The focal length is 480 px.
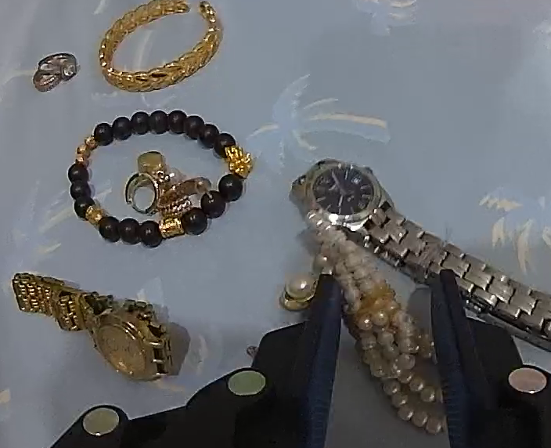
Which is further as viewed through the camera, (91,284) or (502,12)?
(502,12)

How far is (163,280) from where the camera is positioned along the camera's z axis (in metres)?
0.15

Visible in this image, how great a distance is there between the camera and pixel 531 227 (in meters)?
0.13

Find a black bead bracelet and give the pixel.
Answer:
(158, 186)

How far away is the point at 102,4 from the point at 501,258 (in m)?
0.24

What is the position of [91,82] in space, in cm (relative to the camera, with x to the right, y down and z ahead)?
(-8.7, -6.1, 20.5)

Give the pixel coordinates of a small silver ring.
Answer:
(55, 70)

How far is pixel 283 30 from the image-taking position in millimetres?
197

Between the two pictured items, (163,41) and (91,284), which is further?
(163,41)

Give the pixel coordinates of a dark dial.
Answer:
(343, 193)

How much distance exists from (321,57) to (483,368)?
0.14m

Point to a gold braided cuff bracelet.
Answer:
[158,45]

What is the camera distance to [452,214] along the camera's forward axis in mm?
141

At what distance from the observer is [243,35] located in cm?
20.0

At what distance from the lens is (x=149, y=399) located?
0.13m

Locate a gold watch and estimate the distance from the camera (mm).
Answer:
[111,326], 128 mm

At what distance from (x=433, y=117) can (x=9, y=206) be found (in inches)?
6.68

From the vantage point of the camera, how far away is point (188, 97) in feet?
0.61

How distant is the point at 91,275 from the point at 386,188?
0.10 m

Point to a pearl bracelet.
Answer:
(393, 342)

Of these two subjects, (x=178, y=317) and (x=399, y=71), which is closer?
(x=178, y=317)

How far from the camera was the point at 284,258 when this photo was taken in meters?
0.14

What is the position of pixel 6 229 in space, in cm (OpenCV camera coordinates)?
(-10.9, 0.5, 17.3)
